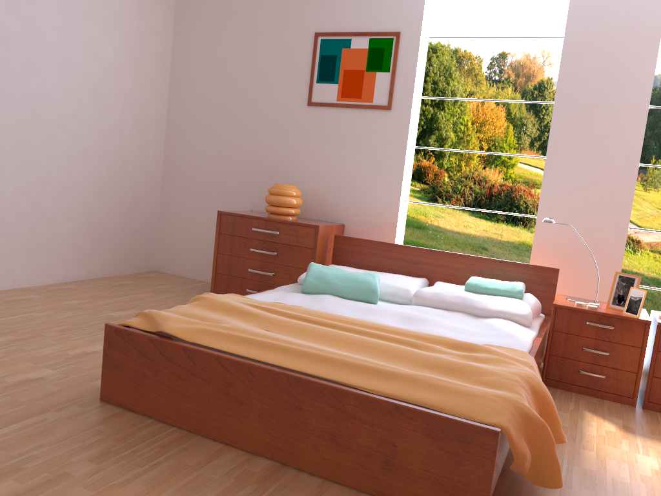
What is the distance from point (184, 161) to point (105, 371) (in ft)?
9.28

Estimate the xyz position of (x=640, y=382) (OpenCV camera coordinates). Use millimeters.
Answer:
(1479, 643, 2736)

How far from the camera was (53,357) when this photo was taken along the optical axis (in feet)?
8.33

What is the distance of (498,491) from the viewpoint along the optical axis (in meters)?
1.80

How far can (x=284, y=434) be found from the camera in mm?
1807

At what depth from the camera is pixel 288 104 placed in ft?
13.9

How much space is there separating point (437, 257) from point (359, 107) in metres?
1.21

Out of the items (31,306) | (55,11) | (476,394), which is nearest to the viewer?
(476,394)

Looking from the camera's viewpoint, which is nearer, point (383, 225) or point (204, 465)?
point (204, 465)

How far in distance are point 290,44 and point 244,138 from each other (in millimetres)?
778

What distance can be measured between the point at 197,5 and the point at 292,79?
1.07m

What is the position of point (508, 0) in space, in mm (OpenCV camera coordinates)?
(1710, -2374, 5505)

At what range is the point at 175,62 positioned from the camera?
4657 mm

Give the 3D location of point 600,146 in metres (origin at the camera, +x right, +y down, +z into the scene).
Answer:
(1.59, -0.60, 3.38)

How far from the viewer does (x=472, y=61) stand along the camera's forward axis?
5.65 meters

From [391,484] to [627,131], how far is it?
8.66 feet

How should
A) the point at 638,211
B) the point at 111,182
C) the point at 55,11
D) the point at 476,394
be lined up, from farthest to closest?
the point at 638,211, the point at 111,182, the point at 55,11, the point at 476,394

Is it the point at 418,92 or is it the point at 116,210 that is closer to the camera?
the point at 418,92

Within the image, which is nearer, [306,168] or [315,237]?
[315,237]

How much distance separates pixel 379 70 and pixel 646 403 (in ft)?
8.45

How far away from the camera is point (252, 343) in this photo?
1983 mm

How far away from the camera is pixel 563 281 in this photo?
351cm

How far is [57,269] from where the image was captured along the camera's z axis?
3.97 metres
